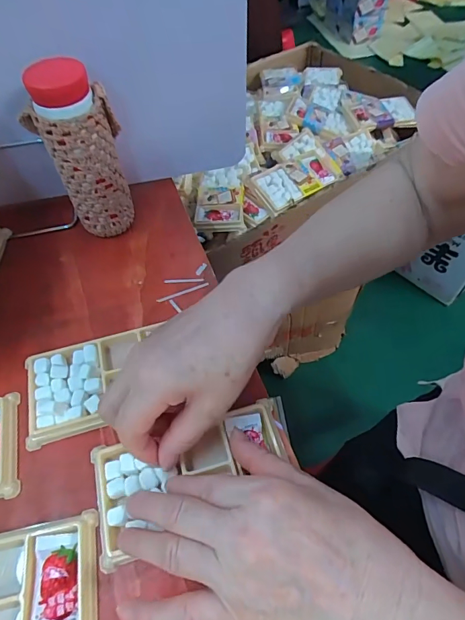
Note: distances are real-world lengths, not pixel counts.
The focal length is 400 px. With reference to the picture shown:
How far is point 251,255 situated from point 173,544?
1.467ft

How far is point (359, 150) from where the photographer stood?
70.9 cm

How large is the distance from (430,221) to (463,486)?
0.676ft

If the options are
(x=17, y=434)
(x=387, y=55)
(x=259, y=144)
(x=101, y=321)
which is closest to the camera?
(x=17, y=434)

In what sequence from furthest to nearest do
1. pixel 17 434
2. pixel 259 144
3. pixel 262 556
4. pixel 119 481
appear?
pixel 259 144 > pixel 17 434 > pixel 119 481 > pixel 262 556

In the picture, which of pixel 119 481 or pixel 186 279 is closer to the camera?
pixel 119 481

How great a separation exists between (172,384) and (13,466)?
15.1 cm

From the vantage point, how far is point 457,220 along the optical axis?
1.069 ft

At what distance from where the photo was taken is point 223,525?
21.5 cm

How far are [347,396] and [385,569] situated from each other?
3.027ft

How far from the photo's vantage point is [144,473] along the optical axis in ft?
0.914

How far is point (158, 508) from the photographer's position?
23.9 cm

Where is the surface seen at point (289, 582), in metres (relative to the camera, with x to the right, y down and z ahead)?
(0.029, 0.135, 0.198)

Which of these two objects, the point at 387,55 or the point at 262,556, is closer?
the point at 262,556

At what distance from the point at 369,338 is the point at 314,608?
3.372 feet

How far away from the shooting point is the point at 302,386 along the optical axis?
1.057 meters

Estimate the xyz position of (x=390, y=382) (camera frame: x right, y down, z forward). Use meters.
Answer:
(0.462, 0.213, 1.166)

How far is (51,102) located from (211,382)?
0.251 meters

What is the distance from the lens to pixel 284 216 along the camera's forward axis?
1.932ft

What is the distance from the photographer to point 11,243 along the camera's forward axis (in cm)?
42.4

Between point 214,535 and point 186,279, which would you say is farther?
point 186,279

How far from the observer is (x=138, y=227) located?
0.433m

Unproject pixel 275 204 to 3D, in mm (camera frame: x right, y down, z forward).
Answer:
(64, -158, 602)
